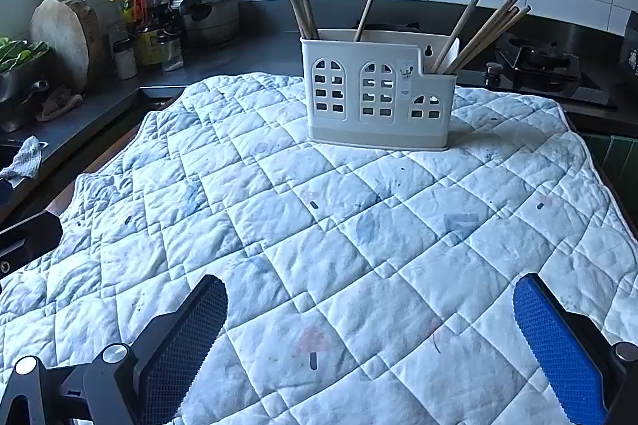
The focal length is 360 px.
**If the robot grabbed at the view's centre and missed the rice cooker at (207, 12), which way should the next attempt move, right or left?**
left

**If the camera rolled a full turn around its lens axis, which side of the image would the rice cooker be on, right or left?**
left

